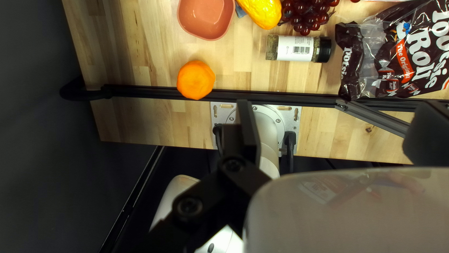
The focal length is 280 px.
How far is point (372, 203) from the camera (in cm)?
6.9
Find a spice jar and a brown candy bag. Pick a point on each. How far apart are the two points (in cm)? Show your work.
Spice jar: at (288, 48), depth ≈ 47.3 cm
Brown candy bag: at (402, 47), depth ≈ 44.6 cm
Offset in the image plane ≈ 17.2 cm
Depth offset = 47.3 − 44.6 = 2.7 cm
Total distance = √(offset in the image plane² + depth offset²) = √(17.2² + 2.7²) = 17.4 cm
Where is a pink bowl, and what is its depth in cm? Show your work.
Pixel: (207, 1)
Edge pixels: (179, 1), (231, 18)
Apparent span = √((231 − 179)² + (18 − 1)²) = 55 px
True span ≈ 9.5 cm
Distance from the camera = focal length × true span ÷ apparent span = 280 × 9.5 ÷ 55 = 48.4 cm
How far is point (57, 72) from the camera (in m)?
0.591
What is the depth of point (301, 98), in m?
0.551
